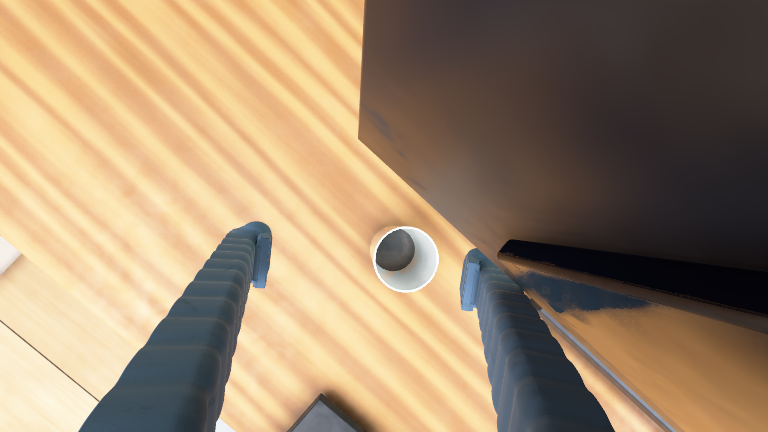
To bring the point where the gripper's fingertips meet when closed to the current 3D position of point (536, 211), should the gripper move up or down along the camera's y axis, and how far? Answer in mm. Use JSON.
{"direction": "up", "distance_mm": 41}

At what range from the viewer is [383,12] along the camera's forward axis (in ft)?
0.240

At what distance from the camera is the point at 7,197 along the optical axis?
0.466 meters

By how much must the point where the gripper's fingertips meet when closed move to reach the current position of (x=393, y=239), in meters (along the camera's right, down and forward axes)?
(0.027, -0.006, 0.204)

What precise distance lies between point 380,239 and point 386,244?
128 millimetres

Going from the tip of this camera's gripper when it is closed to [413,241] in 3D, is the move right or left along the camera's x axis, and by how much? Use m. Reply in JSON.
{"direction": "right", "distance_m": 0.056}

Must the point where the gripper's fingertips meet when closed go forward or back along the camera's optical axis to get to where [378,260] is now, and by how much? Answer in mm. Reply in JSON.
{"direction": "forward", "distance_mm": 202}

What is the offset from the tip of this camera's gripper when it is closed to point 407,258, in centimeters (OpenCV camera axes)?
(4.7, 2.1, 20.5)

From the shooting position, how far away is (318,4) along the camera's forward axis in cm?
50.2

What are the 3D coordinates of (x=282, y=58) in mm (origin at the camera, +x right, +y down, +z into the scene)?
(-142, -220, 497)

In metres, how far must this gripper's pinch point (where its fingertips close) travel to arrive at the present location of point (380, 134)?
0.162

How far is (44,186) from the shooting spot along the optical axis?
470 millimetres

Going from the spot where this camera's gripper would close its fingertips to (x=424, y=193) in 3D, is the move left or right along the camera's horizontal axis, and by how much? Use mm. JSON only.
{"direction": "right", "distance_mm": 35}

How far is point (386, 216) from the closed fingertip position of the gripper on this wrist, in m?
0.212

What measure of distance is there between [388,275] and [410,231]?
6.3 cm

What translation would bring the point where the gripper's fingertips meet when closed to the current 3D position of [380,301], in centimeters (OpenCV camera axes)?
(0.9, 8.2, 20.6)

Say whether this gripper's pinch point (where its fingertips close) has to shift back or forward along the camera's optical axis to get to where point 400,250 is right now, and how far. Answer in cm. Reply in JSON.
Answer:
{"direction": "forward", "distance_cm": 20.5}

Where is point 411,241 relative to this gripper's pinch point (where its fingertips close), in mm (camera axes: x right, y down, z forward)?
(53, -3, 206)

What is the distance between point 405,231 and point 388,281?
0.117 meters

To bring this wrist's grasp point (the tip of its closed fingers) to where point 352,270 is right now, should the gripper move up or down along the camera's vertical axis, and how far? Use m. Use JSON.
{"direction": "down", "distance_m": 0.037}
